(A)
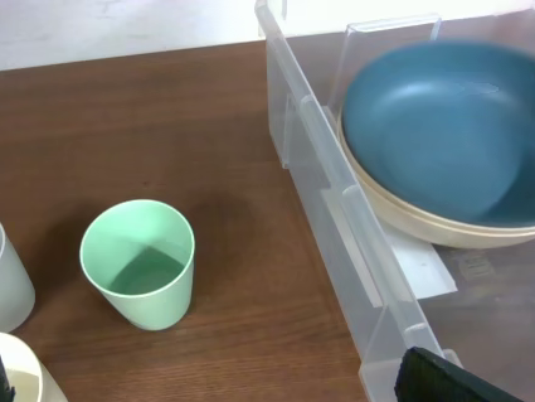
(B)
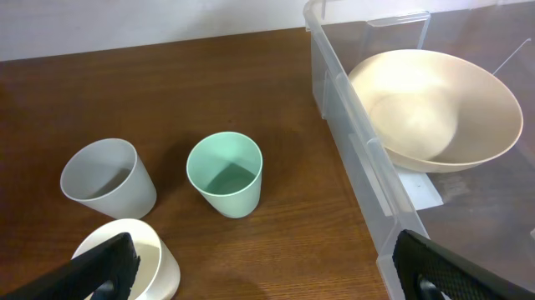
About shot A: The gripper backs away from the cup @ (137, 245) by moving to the right.
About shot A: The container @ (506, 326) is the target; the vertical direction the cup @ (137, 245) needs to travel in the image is down.
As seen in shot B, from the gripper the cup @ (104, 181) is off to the left.
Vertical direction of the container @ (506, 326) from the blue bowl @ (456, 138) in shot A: down
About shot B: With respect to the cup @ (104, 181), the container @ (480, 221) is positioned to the right in the frame.
